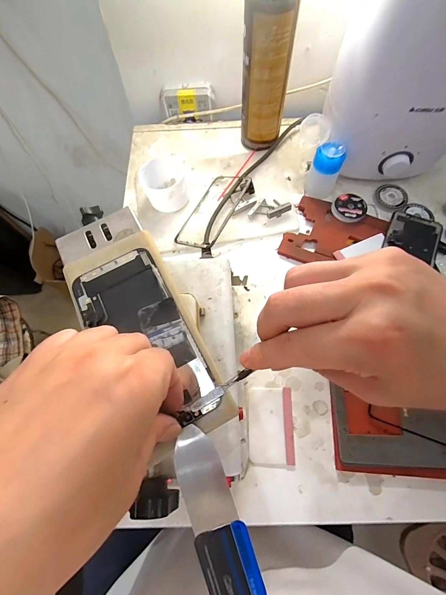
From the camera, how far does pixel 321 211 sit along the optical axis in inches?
16.69

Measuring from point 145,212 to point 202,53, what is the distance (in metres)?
0.27

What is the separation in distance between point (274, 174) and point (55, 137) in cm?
64.2

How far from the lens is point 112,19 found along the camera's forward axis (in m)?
0.41

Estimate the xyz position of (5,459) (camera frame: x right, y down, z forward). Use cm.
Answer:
(-7.2, 5.4, 9.5)

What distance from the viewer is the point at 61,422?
4.17 inches

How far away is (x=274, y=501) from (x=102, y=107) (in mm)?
847

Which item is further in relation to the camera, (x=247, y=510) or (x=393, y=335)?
(x=247, y=510)

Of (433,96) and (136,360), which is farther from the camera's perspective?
(433,96)

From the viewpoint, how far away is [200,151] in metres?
0.50

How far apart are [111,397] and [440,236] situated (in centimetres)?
46.1

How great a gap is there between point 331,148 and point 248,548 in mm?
438

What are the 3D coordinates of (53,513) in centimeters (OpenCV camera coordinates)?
(-5.3, 6.8, 9.0)

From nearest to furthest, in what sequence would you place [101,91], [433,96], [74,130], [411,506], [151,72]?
[411,506] → [433,96] → [151,72] → [101,91] → [74,130]

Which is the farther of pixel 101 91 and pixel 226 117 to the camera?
pixel 101 91

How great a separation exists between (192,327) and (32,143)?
33.07 inches

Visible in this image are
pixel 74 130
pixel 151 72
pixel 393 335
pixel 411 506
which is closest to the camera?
pixel 393 335

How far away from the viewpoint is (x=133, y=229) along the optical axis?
0.837ft

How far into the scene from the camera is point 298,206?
0.44 metres

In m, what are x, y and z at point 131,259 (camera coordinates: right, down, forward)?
(-0.077, -0.032, 0.240)

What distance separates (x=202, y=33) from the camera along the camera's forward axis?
43.3 centimetres

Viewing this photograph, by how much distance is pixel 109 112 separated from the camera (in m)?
0.69

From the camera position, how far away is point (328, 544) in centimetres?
31.1
